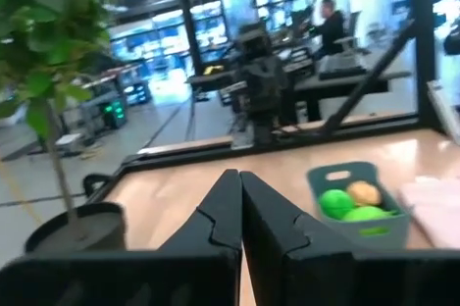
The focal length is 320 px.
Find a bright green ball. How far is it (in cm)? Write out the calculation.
Position in the image: (335, 201)
Opposite edges: (326, 191), (344, 214)
Size in the image = sqrt((344 - 326)^2 + (214 - 191)^2) = 29 px
True size: about 3.7 cm
Depth = focal length * true size / size in the image = 320 * 3.7 / 29 = 40.8 cm
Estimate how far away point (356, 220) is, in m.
0.37
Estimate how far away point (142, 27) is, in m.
4.58
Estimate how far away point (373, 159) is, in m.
0.60
